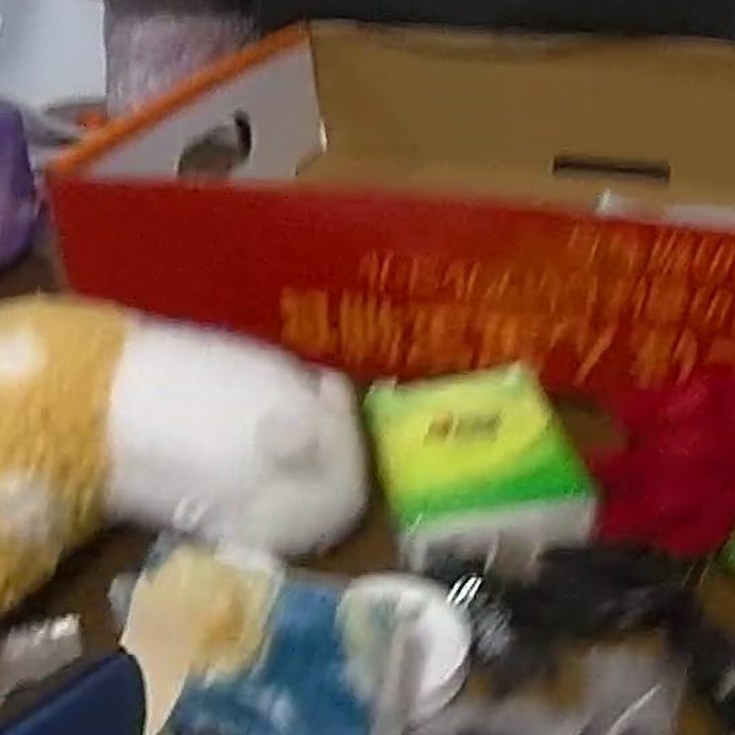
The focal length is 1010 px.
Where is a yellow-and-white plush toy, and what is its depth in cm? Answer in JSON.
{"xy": [94, 458], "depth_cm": 24.0}
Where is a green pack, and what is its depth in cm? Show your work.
Position in the image: (473, 458)
Edges: (382, 490), (574, 447)
Apparent size = √((574 − 382)² + (490 − 447)²) = 197 px
Physical size ≈ 5.2 cm
Distance = focal length × physical size ÷ apparent size = 1010 × 5.2 ÷ 197 = 26.7 cm
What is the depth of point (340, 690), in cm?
18.9
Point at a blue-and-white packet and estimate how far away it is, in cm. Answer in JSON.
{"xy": [271, 686], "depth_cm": 19.4}
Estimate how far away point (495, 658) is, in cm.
21.8
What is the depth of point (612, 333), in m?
0.291
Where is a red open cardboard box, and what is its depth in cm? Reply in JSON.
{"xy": [553, 281], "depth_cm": 28.6}
